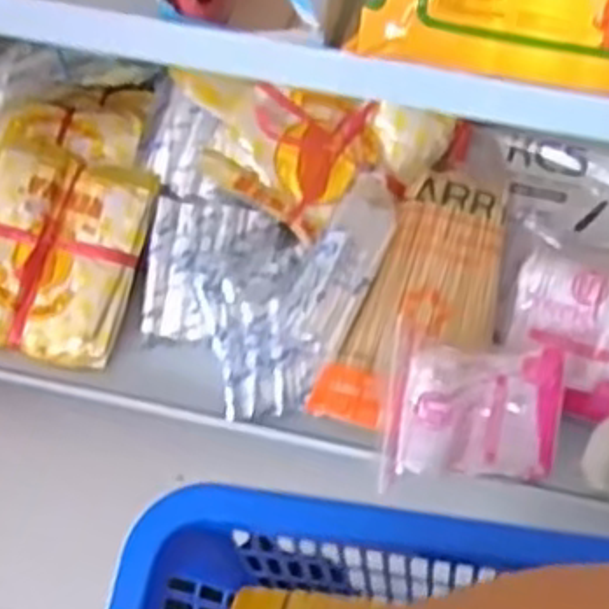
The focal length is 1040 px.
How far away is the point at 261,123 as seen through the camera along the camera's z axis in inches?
31.88

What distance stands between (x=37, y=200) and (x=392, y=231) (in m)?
0.299

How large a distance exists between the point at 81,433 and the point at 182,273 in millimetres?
205

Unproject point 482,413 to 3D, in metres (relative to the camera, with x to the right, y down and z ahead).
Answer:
(0.131, 0.081, 0.759)

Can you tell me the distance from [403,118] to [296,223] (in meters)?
0.120

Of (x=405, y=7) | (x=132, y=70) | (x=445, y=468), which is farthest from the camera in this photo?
(x=132, y=70)

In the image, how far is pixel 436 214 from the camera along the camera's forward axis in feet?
2.615

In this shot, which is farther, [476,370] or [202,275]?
[202,275]

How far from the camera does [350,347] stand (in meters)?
0.798

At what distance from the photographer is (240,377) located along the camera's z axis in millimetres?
817

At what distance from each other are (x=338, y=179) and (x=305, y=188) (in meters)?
0.028

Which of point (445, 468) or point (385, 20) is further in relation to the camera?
point (445, 468)

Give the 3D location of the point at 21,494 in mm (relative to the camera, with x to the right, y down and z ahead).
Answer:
(-252, 170, 957)

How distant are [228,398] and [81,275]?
158 mm

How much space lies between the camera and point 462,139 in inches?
34.59

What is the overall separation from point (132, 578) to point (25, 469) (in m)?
0.645

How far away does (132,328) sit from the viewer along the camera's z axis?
2.841ft

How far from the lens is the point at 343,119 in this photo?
32.26 inches

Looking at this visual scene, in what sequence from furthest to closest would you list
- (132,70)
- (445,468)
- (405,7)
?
1. (132,70)
2. (445,468)
3. (405,7)

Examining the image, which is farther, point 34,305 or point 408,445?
point 34,305

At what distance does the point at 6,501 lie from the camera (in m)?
0.952

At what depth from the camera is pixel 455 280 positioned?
0.795 metres

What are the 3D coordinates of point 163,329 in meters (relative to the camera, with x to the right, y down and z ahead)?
(-0.114, 0.021, 0.862)
